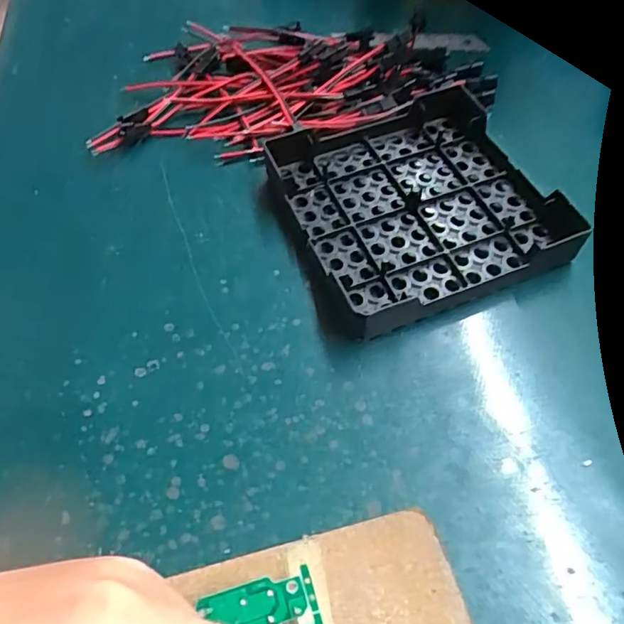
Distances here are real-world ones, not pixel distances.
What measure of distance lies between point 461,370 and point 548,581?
82 mm

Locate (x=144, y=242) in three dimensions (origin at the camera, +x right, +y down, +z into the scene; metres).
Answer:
(-0.083, -0.034, 0.277)

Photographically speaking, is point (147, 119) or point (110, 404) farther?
point (147, 119)

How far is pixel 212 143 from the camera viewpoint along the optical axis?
0.306 meters

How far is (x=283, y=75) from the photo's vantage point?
319mm

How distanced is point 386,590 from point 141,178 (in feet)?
0.755

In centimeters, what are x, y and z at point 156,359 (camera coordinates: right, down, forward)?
(-6.8, 2.0, 24.1)

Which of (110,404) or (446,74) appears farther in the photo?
(446,74)

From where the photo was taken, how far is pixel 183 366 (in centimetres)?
24.0

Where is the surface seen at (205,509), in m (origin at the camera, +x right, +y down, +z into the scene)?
(-0.040, 0.074, 0.209)

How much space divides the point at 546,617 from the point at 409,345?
0.364ft

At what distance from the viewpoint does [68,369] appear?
0.238 metres

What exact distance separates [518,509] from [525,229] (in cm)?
13.0

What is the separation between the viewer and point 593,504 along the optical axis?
0.204m

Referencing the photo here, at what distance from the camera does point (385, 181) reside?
284 mm

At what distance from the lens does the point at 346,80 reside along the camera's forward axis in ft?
1.011

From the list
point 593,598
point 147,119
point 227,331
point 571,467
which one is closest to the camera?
point 593,598

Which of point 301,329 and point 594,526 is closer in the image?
point 594,526

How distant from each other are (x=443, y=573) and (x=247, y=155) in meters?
0.221

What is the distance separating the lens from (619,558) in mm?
194

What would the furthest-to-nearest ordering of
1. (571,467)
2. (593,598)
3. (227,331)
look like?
(227,331)
(571,467)
(593,598)

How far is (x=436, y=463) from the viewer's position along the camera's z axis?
0.214 m

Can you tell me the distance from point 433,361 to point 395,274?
0.044 metres
